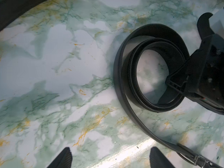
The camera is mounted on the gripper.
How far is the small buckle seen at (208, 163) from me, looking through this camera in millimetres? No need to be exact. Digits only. 209
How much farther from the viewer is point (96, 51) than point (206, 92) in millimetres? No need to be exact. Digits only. 68
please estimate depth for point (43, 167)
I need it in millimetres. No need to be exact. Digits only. 161
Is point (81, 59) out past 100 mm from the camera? yep
